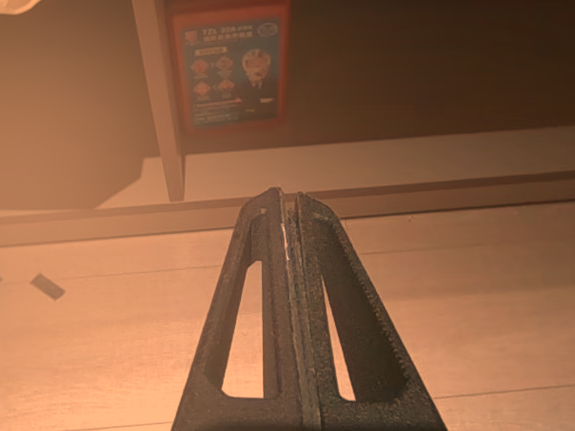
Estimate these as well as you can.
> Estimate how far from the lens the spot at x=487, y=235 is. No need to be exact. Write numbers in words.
Eighty-five centimetres.
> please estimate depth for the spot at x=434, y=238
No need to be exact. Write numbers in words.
Eighty-four centimetres.
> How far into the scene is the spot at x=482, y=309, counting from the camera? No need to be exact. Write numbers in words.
Seventy-nine centimetres.
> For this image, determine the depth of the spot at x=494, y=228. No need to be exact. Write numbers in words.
Eighty-five centimetres.
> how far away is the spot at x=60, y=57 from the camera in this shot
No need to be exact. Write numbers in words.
Eighty-seven centimetres.
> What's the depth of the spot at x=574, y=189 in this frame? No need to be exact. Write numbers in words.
Eighty-five centimetres.
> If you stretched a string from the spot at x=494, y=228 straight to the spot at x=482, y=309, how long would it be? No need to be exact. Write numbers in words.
Twelve centimetres.
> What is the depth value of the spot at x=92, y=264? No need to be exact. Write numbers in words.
Seventy-nine centimetres.
